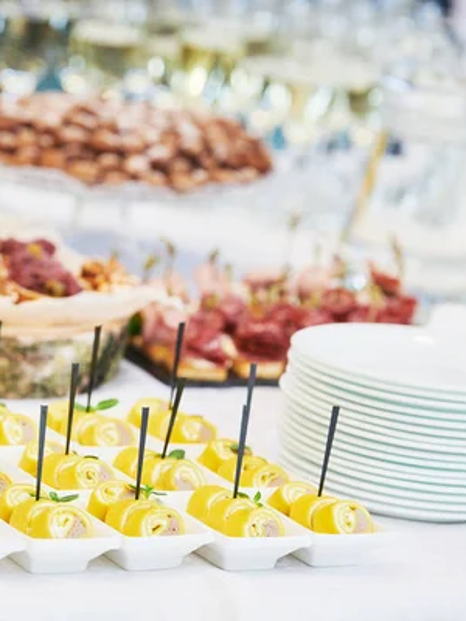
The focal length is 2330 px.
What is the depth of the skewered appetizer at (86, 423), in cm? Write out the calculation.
Edges: (49, 416), (136, 442)
Physical size ≈ 6.5 cm
Size in pixels = √((136 - 49)² + (442 - 416)²) = 91 px
Distance = focal length × physical size / size in pixels = 2330 × 6.5 / 91 = 166.4 cm
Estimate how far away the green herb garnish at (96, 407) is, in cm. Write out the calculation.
Edges: (75, 409), (118, 403)
Physical size ≈ 3.2 cm
Size in pixels = √((118 - 75)² + (409 - 403)²) = 43 px
Distance = focal length × physical size / size in pixels = 2330 × 3.2 / 43 = 173.4 cm
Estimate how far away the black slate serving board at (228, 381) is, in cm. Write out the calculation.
Edges: (124, 351), (276, 386)
Physical size ≈ 13.2 cm
Size in pixels = √((276 - 124)² + (386 - 351)²) = 156 px
Distance = focal length × physical size / size in pixels = 2330 × 13.2 / 156 = 197.2 cm
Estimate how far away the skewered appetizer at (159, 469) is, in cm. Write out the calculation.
Edges: (113, 464), (205, 478)
Physical size ≈ 6.4 cm
Size in pixels = √((205 - 113)² + (478 - 464)²) = 93 px
Distance = focal length × physical size / size in pixels = 2330 × 6.4 / 93 = 160.3 cm
